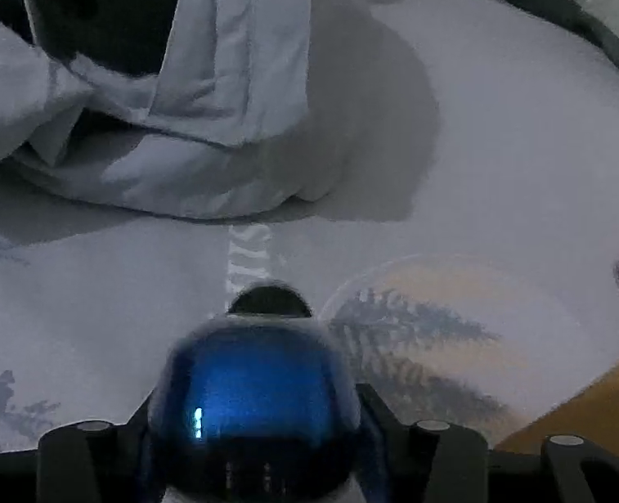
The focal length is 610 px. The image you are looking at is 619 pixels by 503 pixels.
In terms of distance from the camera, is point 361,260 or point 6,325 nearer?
point 6,325

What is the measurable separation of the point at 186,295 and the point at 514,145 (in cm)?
27.0

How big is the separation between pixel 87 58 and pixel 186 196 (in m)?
0.072

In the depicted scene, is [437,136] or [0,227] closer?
[0,227]

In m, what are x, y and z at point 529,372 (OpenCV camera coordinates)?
(0.108, 0.058, 0.281)

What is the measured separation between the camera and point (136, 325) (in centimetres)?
23.0

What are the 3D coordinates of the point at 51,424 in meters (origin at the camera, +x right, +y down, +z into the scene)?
(-0.090, 0.061, 0.194)

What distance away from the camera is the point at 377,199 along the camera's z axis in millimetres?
325

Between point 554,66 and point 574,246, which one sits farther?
point 554,66

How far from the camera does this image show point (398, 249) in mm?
306

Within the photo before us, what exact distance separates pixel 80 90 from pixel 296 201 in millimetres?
127

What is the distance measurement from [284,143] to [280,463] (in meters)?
0.168

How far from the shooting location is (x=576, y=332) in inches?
12.09

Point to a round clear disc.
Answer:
(441, 327)

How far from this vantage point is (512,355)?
28.4cm

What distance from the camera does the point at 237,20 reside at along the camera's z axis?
0.223 m

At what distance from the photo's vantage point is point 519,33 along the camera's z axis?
54.2 centimetres

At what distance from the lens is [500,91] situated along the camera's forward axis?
1.488 feet
